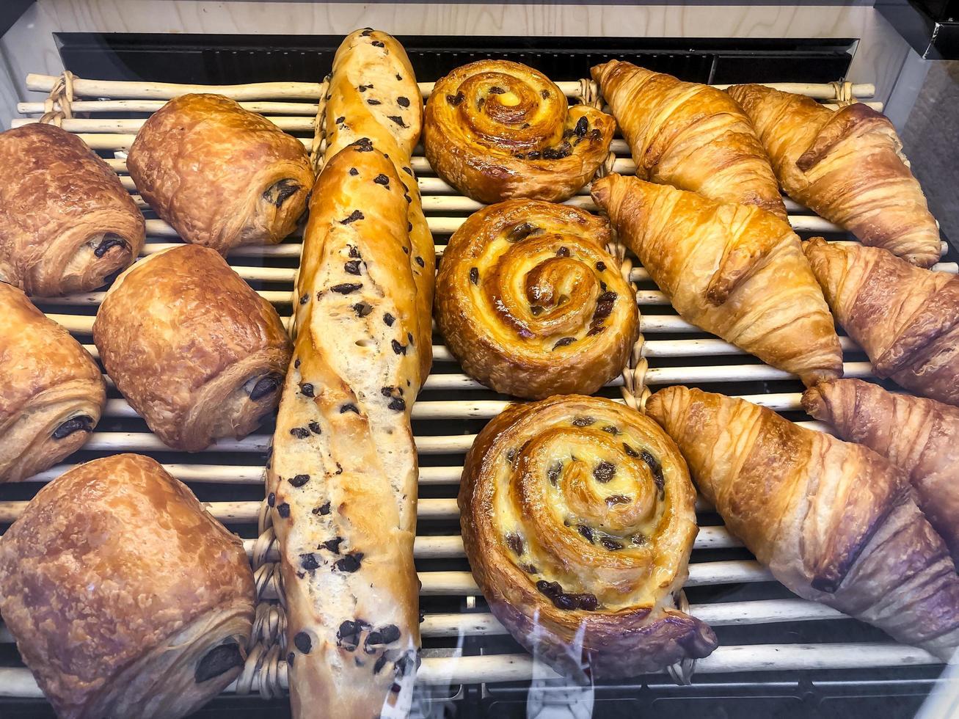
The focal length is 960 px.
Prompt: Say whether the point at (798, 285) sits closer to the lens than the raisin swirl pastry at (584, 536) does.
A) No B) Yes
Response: A

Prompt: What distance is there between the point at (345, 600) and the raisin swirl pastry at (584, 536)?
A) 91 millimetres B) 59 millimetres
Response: A

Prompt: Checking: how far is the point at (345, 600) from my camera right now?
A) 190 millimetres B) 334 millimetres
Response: B

